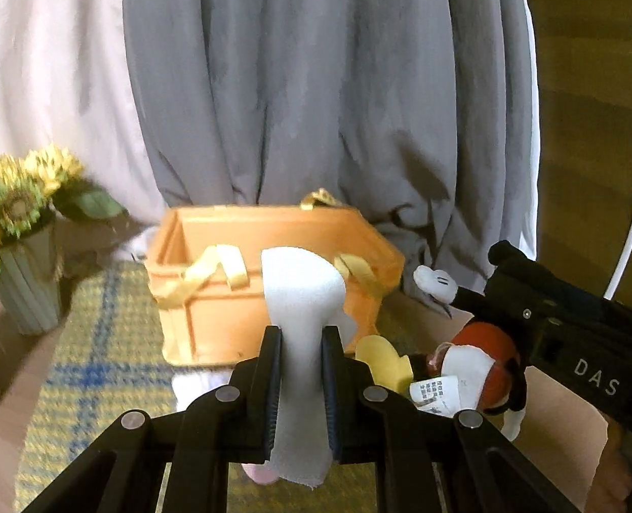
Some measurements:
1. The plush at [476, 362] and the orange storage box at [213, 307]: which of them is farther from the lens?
the orange storage box
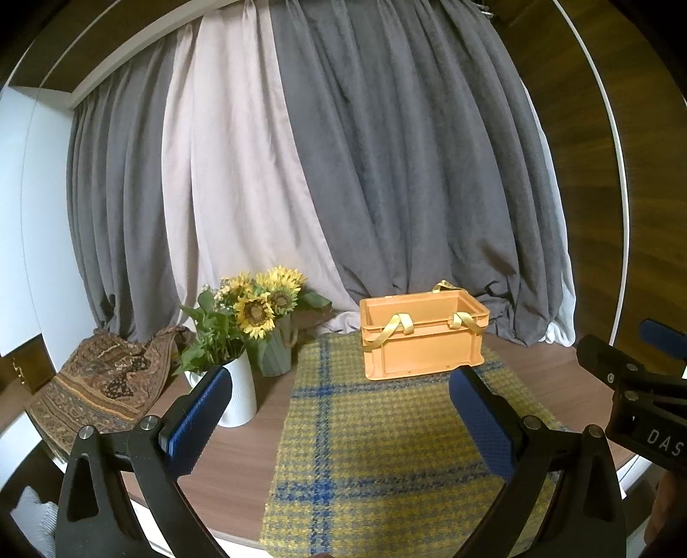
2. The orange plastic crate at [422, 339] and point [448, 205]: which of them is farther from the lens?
point [448, 205]
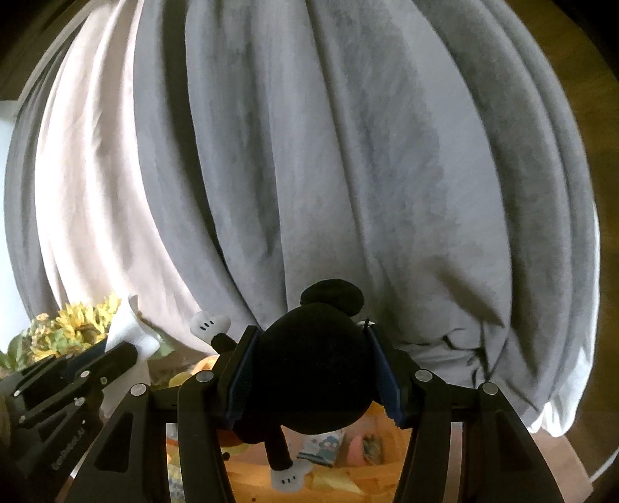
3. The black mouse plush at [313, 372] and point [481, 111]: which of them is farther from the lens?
point [481, 111]
